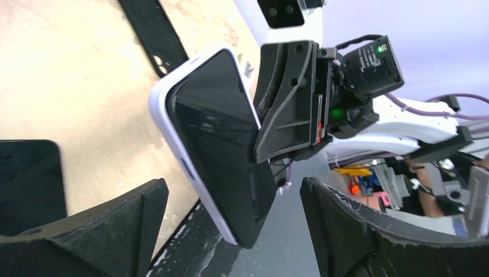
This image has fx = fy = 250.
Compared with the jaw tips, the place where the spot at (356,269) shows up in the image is lower.
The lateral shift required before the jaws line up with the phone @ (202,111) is 19 mm to the left.
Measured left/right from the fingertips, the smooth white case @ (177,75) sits 30 mm to the left.
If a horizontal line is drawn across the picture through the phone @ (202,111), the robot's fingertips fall below it.
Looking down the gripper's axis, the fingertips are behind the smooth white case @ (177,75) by 34 mm.
